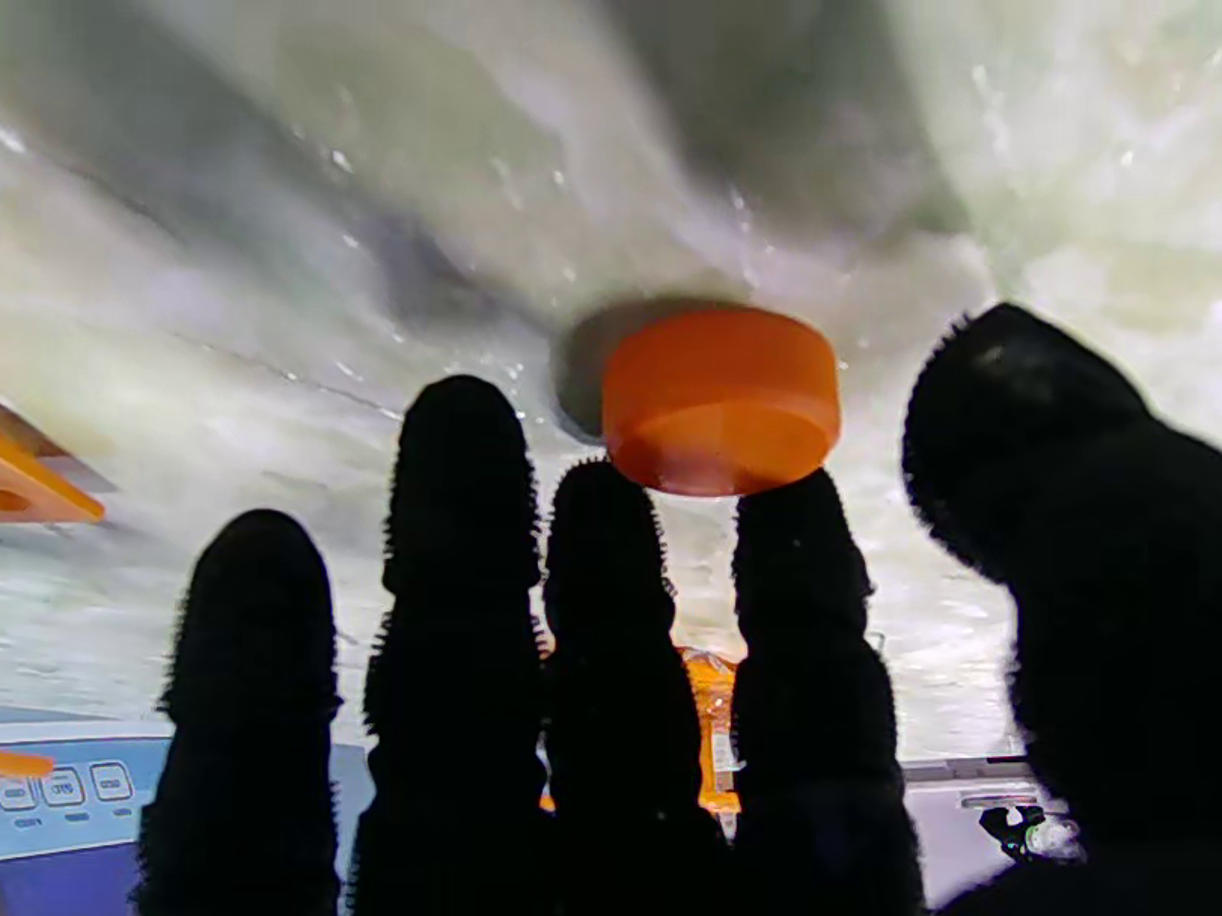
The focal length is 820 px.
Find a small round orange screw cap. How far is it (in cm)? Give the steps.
Position in the image: (722, 381)
Edges: (601, 408), (836, 395)
Size in pixels = sqrt((836 - 601)**2 + (408 - 395)**2) = 235 px
Physical size ~ 3.2 cm
Distance from the camera = focal length * physical size / size in pixels = 820 * 3.2 / 235 = 11.2 cm
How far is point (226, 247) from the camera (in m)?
0.10
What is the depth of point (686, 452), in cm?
11.4
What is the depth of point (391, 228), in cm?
9.2
